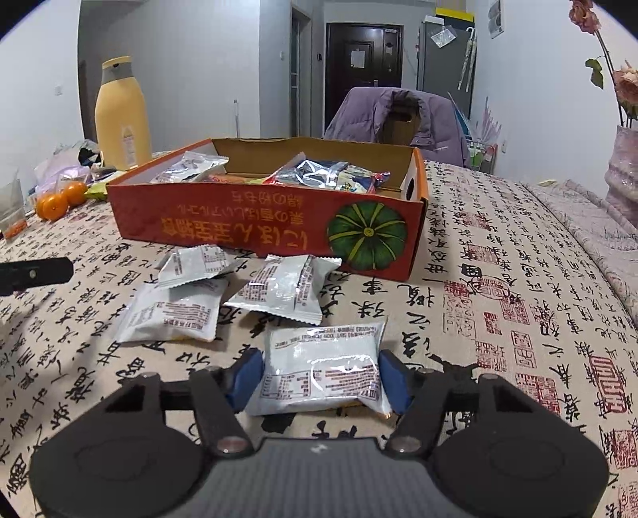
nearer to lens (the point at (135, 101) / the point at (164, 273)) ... point at (164, 273)
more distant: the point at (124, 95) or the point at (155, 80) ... point at (155, 80)
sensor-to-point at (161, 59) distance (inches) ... 84
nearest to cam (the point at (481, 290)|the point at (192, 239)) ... point at (481, 290)
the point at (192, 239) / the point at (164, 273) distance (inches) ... 3
